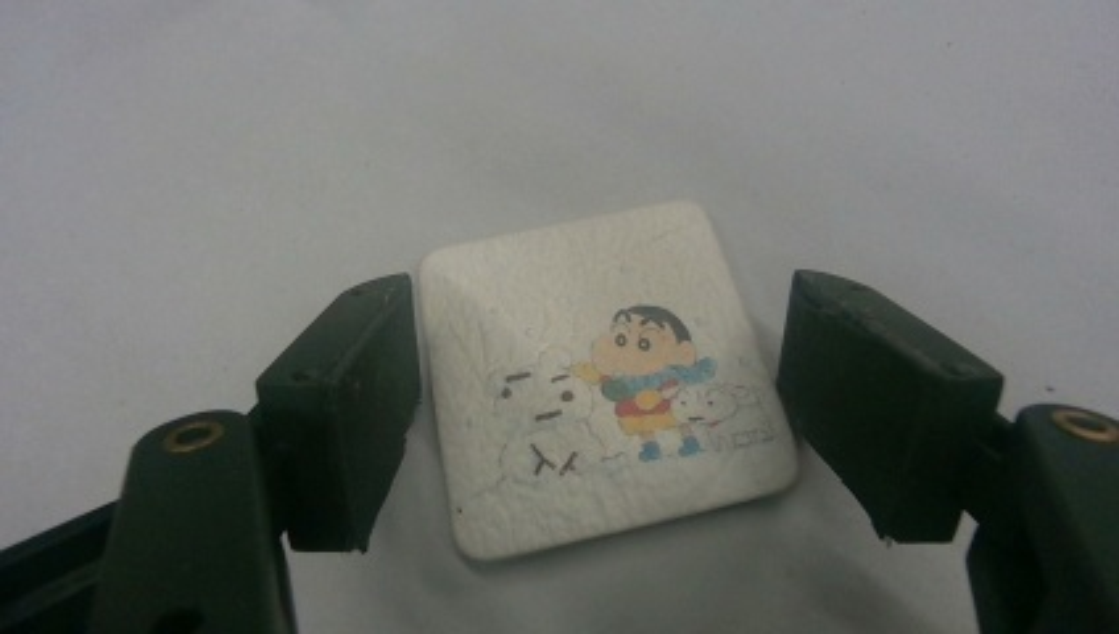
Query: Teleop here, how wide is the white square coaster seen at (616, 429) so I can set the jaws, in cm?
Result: 6 centimetres.
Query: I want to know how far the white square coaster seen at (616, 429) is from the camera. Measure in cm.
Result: 9 centimetres.
